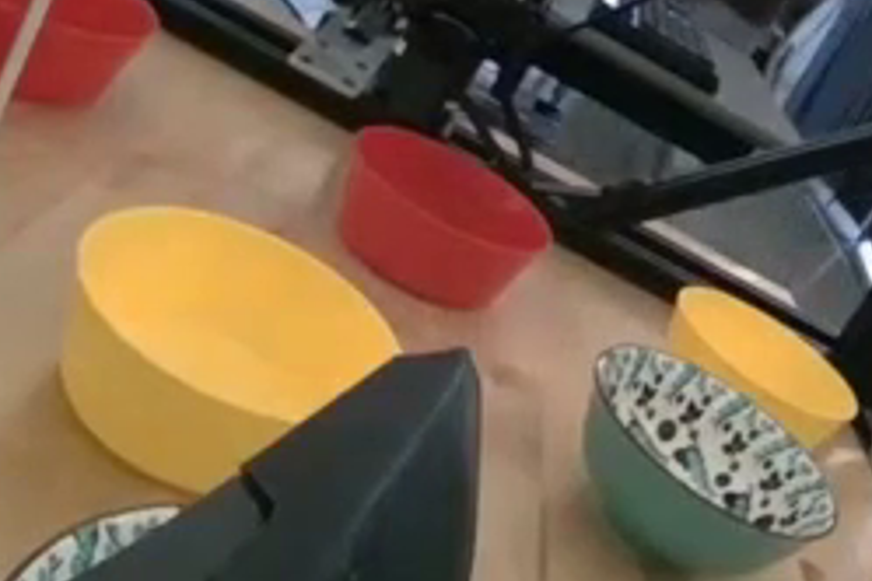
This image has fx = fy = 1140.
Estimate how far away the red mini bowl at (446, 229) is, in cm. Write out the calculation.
Physical size ~ 9.8 cm
Edge pixels: (348, 178), (524, 266)
Apparent size = sqrt((524 - 348)**2 + (266 - 178)**2) = 197 px
Depth = focal length * physical size / apparent size = 1140 * 9.8 / 197 = 56.7 cm
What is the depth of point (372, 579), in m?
0.071
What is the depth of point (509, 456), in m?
0.478
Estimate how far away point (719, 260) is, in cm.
85.6
